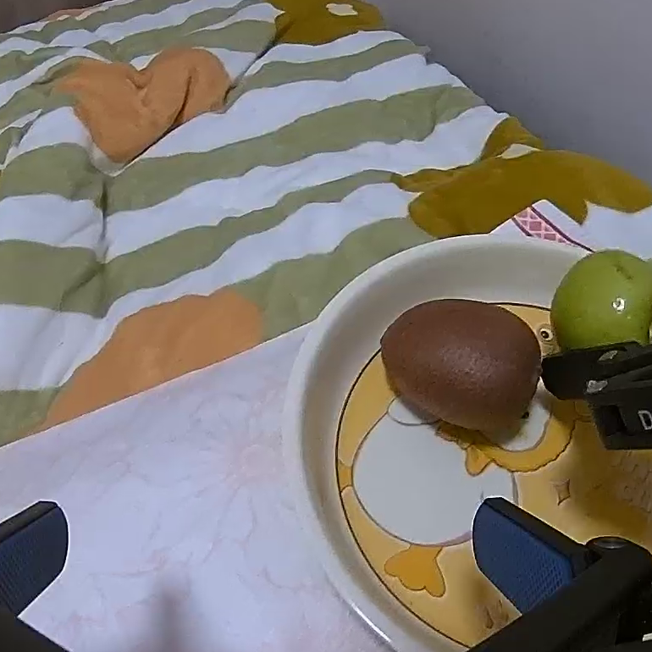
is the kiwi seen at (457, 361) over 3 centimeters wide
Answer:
Yes.
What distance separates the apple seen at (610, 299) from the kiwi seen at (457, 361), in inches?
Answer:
Approx. 2.5 inches.
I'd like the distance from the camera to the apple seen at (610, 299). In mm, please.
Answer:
Approx. 206 millimeters.
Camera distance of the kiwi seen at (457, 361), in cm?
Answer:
Approx. 22.3 centimeters.
